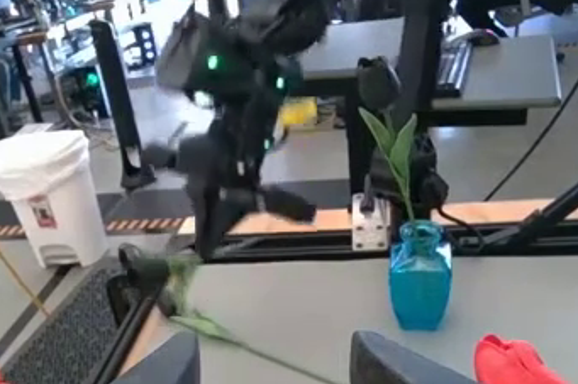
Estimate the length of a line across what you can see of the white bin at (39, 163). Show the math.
Physical size ≈ 62.7 cm
Edge pixels: (34, 134), (59, 265)
Apparent size = sqrt((59 - 34)^2 + (265 - 134)^2) = 133 px
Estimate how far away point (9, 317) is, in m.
2.37
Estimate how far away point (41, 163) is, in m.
2.32
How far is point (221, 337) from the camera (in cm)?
69.1
